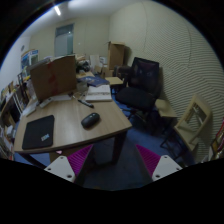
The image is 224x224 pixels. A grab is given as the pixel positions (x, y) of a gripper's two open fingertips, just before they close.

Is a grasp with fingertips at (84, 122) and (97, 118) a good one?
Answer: No

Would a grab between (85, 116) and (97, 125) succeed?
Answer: Yes

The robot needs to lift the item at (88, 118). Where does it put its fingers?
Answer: [[79, 120], [92, 128]]

